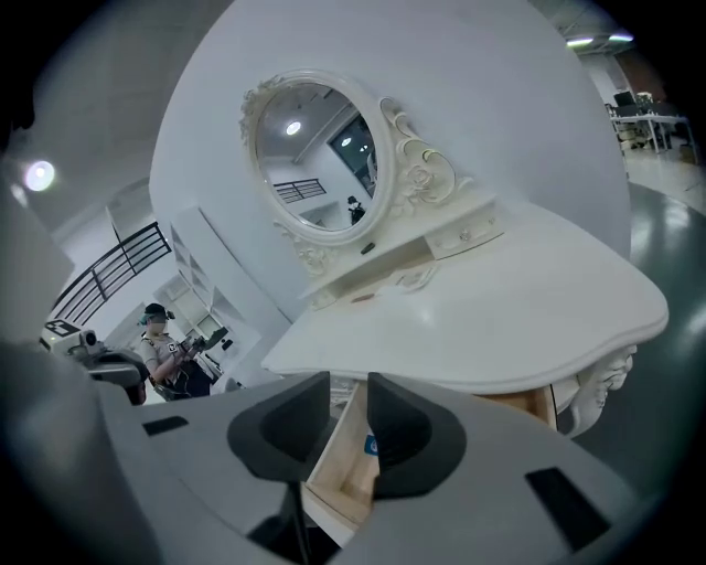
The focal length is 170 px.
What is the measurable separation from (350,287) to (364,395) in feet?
1.390

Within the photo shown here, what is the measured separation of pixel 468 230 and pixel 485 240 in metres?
0.047

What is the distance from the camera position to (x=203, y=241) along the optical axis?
96.8 centimetres

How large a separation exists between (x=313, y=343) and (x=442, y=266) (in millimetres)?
388

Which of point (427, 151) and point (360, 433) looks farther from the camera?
point (427, 151)

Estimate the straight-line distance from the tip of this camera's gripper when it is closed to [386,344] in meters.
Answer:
0.178

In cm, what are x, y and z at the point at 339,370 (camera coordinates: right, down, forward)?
(-1.9, 14.5, 29.0)

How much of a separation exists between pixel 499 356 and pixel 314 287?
602mm

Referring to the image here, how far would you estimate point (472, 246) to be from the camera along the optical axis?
310 mm

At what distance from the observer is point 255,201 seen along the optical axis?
71.0cm

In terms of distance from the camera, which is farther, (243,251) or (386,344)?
(243,251)

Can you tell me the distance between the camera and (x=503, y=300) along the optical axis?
0.175 meters

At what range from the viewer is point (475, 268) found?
262mm

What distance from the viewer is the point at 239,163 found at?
59.1cm

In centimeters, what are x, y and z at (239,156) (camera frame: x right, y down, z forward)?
(-51.1, -63.2, 56.3)

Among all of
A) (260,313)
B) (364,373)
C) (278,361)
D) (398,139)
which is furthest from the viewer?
(260,313)

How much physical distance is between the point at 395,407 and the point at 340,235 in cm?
57.0

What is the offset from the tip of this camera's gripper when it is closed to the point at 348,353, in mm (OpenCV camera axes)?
(4, 69, 210)

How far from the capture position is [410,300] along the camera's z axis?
32.4 cm

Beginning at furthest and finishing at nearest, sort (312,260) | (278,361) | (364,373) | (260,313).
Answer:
(260,313)
(312,260)
(278,361)
(364,373)

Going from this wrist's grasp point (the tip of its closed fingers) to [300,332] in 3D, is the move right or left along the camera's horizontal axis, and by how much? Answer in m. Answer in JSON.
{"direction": "left", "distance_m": 0.179}

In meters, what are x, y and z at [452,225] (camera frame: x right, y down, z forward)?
(0.219, -0.140, 0.307)

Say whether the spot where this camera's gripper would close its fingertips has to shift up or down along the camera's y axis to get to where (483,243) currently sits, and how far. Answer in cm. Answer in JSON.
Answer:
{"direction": "up", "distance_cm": 15.8}

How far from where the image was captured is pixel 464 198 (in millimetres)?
333

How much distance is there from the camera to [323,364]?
33.5cm

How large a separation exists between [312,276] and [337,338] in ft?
1.424
